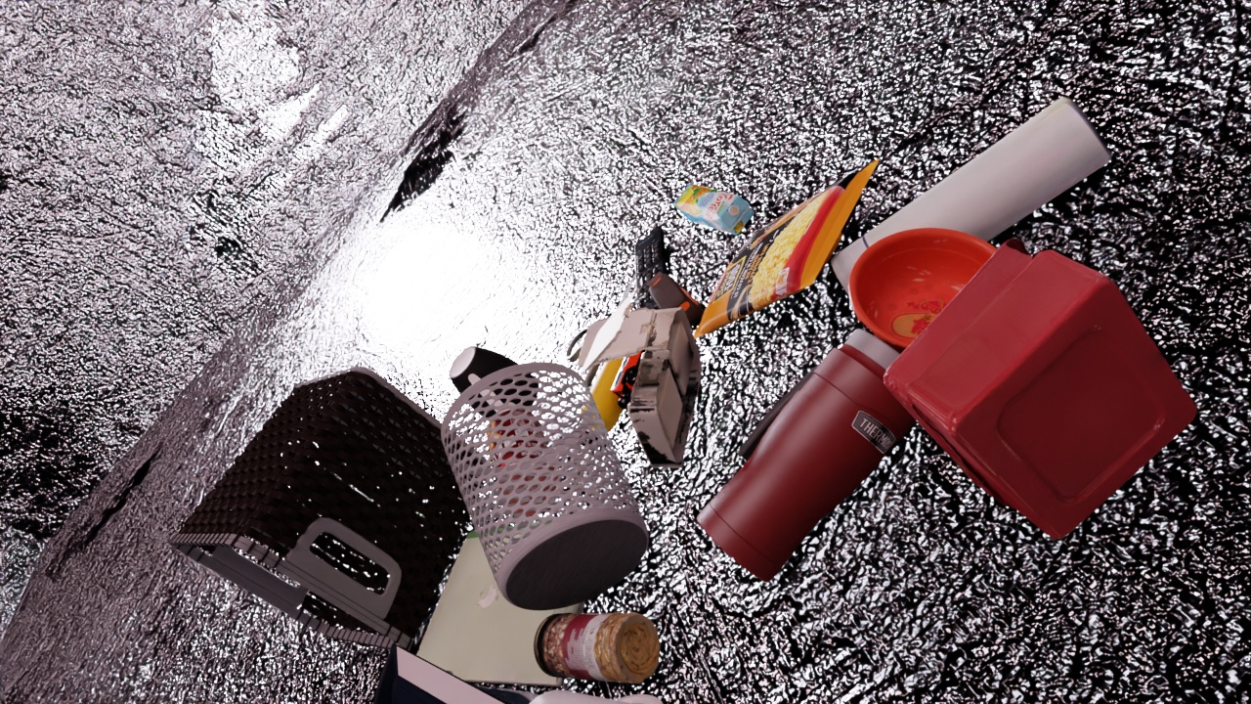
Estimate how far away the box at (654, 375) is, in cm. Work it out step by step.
Edge pixels: (653, 308), (654, 464)
Real size ≈ 15.2 cm
Size in pixels = √((654 - 653)² + (464 - 308)²) = 156 px
Focal length ≈ 900 px
Distance from the camera = focal length × real size / size in pixels = 900 × 15.2 / 156 = 87.7 cm
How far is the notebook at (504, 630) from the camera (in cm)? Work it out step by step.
Edge pixels: (427, 623), (561, 682)
Real size ≈ 15.5 cm
Size in pixels = √((561 - 427)² + (682 - 623)²) = 146 px
Distance from the camera = focal length × real size / size in pixels = 900 × 15.5 / 146 = 95.5 cm
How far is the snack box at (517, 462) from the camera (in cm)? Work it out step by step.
Edge pixels: (510, 407), (534, 515)
Real size ≈ 12.8 cm
Size in pixels = √((534 - 510)² + (515 - 407)²) = 111 px
Distance from the camera = focal length × real size / size in pixels = 900 × 12.8 / 111 = 103.8 cm
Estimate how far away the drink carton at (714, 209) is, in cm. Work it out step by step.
Edge pixels: (678, 197), (750, 220)
Real size ≈ 9.2 cm
Size in pixels = √((750 - 678)² + (220 - 197)²) = 76 px
Distance from the camera = focal length × real size / size in pixels = 900 × 9.2 / 76 = 108.9 cm
